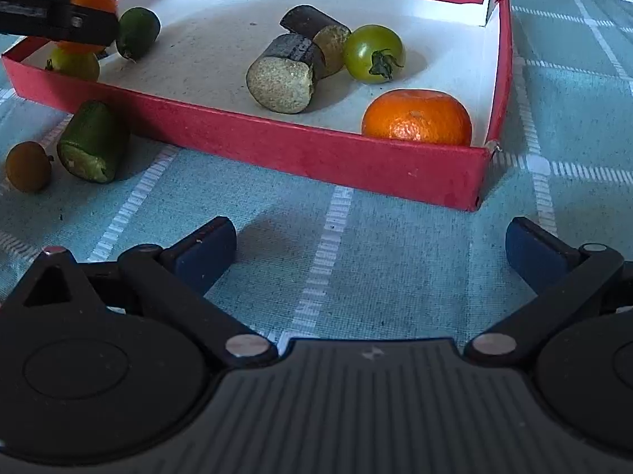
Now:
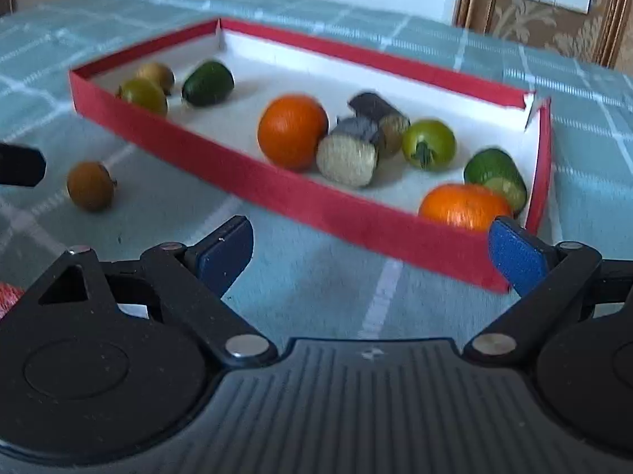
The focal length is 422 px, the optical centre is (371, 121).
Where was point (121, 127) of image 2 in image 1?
[57, 100]
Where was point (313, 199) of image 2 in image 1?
[240, 133]
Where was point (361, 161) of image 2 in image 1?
[294, 81]
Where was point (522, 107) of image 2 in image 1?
[480, 1]
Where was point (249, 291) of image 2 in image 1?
hidden
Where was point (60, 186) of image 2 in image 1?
[3, 175]
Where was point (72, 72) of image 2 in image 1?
[5, 57]
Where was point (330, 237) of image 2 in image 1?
[269, 172]
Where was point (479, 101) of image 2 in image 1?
[431, 0]
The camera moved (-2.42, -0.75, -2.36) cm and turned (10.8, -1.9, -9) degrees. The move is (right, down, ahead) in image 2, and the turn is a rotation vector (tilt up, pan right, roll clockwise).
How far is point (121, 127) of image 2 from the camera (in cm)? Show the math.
In image 1: (57, 100)
Lens distortion: too large to triangulate
Depth ≈ 23.5 cm
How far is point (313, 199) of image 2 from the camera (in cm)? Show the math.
In image 1: (240, 133)
Lens distortion: small
With the camera's turn undone = (240, 133) rotated by (-10.8, 1.9, 9) degrees = (246, 193)
Shift in x = 246 - 313 = -67 px
Pixels from centre = 246 - 371 = -125 px
Depth = (focal length · move right - pixels from centre · move ahead) / shift = (422 · (-2.42) - (-125) · (-2.36)) / (-67) = (-1021.24 - 295) / (-67) = -1316.24 / (-67) = 19.6 cm
